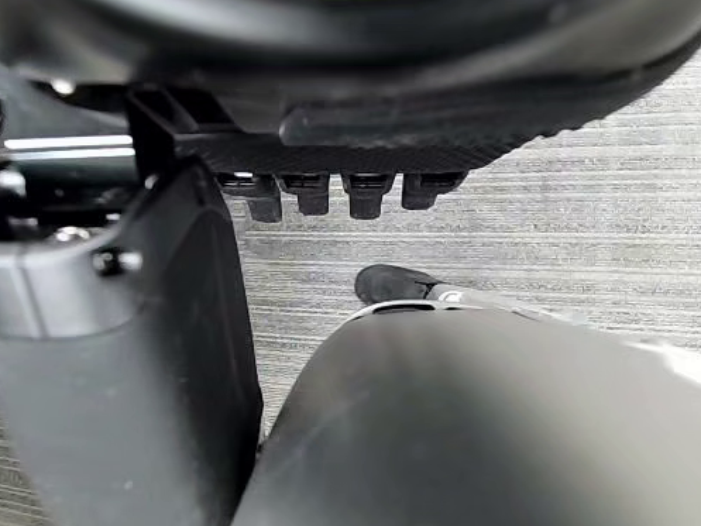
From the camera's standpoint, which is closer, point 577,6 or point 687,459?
point 577,6

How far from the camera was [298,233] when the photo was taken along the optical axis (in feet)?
2.27

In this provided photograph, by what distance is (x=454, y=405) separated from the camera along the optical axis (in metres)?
0.08

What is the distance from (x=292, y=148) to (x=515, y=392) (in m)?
0.07

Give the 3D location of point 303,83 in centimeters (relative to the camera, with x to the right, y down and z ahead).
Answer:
(-0.5, -2.1, 5.1)

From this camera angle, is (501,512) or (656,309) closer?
(501,512)

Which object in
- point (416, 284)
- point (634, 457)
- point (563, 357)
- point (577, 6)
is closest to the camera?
point (577, 6)

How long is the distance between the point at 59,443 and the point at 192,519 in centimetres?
2.3

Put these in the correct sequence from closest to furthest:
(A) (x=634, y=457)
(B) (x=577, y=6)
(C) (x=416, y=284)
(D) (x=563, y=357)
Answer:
(B) (x=577, y=6), (A) (x=634, y=457), (D) (x=563, y=357), (C) (x=416, y=284)

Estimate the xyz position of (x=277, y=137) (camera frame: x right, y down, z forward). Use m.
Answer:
(-0.013, -0.022, 0.077)

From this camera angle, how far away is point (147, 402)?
55 mm

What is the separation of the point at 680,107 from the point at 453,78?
29.22 inches

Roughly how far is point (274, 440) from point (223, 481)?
0.58 inches

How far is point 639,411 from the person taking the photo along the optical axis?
8.5 cm

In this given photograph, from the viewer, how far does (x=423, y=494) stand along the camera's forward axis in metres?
0.06

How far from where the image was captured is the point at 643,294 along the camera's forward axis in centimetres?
60.4

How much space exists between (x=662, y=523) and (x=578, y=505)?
11 mm

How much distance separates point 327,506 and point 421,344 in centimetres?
4.5

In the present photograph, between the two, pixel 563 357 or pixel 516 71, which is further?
pixel 563 357

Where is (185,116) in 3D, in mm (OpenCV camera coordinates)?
(-24, -21, 63)

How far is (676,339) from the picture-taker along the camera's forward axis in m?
0.59

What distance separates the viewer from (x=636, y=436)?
0.255 ft

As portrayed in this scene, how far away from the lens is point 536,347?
0.10 m
